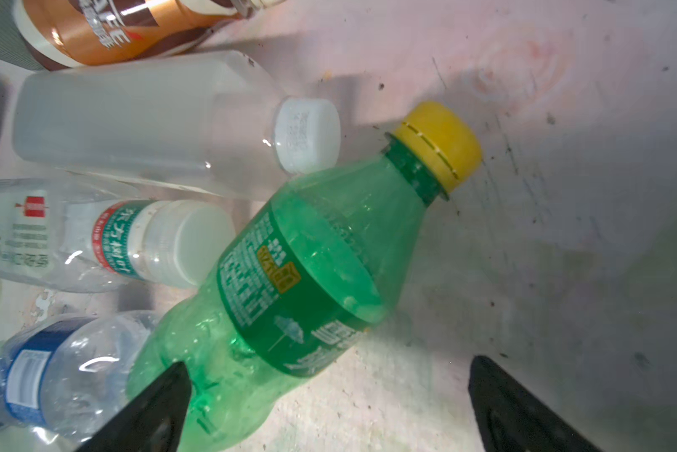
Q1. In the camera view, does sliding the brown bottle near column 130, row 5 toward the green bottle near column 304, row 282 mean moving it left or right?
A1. right

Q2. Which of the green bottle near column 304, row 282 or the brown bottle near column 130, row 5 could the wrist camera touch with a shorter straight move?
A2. the green bottle

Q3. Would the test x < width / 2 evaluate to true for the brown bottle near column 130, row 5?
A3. yes

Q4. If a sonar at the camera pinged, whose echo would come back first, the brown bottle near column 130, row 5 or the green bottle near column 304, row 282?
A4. the green bottle

